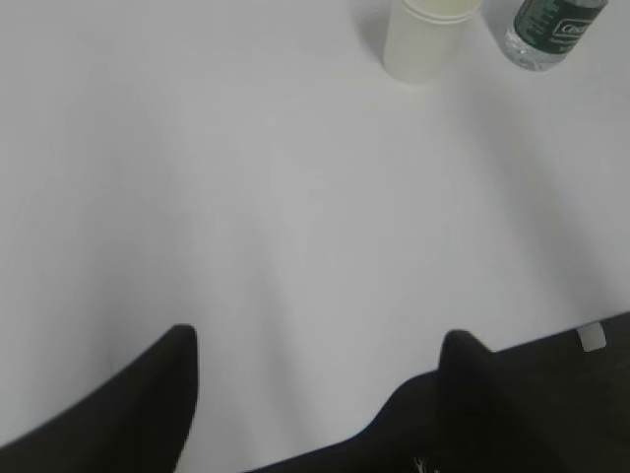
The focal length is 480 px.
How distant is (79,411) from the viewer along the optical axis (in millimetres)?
79

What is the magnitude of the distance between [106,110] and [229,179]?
0.12 metres

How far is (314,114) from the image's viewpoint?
16.20 inches

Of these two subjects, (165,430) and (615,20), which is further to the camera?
(615,20)

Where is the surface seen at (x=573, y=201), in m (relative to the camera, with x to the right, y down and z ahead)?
(0.209, -0.015, 0.395)

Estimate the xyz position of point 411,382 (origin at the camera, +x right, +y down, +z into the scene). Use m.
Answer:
(0.063, 0.106, 0.318)

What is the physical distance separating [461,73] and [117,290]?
34.6 centimetres

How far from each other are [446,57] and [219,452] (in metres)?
0.35

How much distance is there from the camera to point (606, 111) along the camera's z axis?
44.4 centimetres

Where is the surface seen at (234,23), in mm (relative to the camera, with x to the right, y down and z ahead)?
(-74, -183, 452)

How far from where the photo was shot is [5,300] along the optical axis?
318mm

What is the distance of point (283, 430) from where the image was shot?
0.978 feet

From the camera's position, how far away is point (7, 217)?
0.34 m

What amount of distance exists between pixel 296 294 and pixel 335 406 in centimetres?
7.7

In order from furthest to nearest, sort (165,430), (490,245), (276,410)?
(490,245) → (276,410) → (165,430)

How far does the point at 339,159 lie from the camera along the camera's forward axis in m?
0.39

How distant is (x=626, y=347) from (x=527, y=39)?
0.27 m

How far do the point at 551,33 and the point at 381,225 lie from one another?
0.23 metres

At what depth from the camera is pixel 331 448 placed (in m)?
0.30

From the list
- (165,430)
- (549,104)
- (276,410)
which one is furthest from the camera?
(549,104)

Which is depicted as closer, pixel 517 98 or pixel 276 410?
pixel 276 410

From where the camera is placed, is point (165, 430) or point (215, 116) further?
point (215, 116)

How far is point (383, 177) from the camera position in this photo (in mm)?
389
